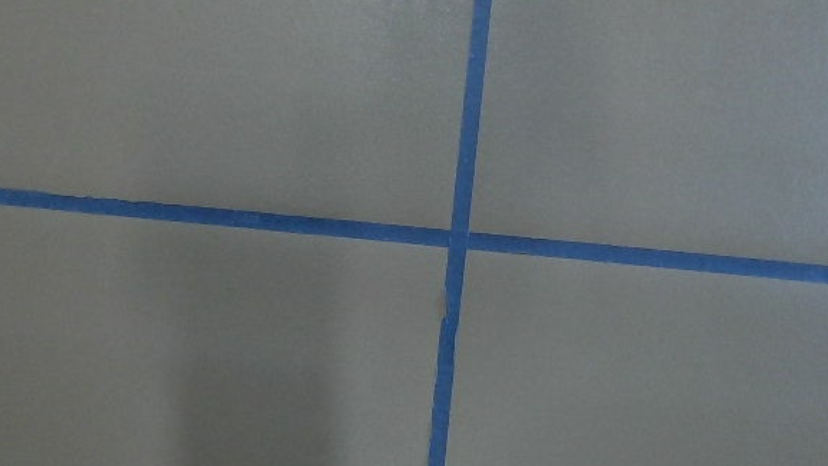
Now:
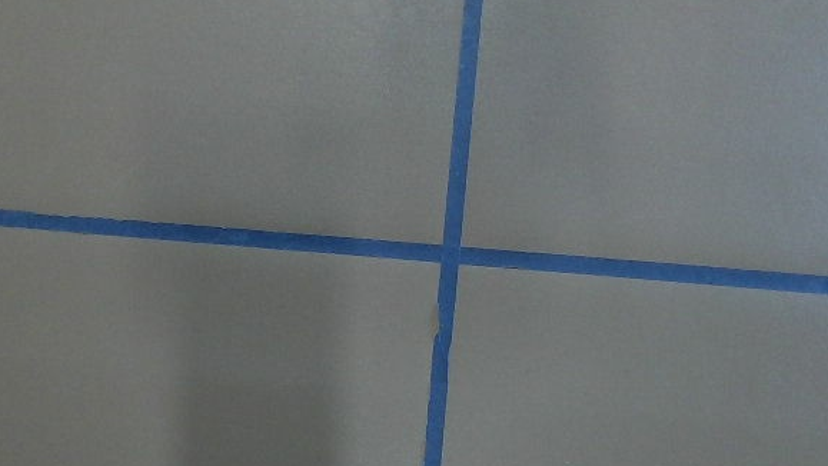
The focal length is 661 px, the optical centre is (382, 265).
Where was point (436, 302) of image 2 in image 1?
[444, 286]
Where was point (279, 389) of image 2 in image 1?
[287, 370]
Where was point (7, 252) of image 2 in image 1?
[20, 231]
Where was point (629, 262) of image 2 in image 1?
[634, 249]
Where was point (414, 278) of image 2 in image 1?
[421, 262]
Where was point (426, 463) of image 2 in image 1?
[432, 445]
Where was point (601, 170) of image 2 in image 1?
[607, 159]
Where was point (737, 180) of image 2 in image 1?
[739, 171]
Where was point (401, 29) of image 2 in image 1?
[412, 18]
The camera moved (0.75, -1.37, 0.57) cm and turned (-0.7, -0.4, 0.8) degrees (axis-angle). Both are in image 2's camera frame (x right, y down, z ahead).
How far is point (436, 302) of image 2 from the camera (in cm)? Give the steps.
Same point in image 1: (444, 286)
Lens distortion: small
Without the rotation = (444, 286) rotated by (0.7, 0.4, -0.8) degrees = (449, 277)
Shift in y = 277 - 302 = -25 px
Pixels from centre = 277 - 265 = 12 px
Depth = (focal length * move down - pixels from centre * move ahead) / shift = (661 * (-1.37) - 12 * 0.57) / (-25) = (-905.57 - 6.84) / (-25) = -912.41 / (-25) = 36.5 cm
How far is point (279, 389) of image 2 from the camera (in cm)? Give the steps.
Same point in image 1: (287, 370)
Lens distortion: small
Without the rotation = (287, 370) rotated by (0.7, 0.4, -0.8) degrees = (293, 363)
Shift in y = 363 - 389 = -26 px
Pixels from centre = 363 - 265 = 98 px
Depth = (focal length * move down - pixels from centre * move ahead) / shift = (661 * (-1.37) - 98 * 0.57) / (-26) = (-905.57 - 55.86) / (-26) = -961.43 / (-26) = 37.0 cm
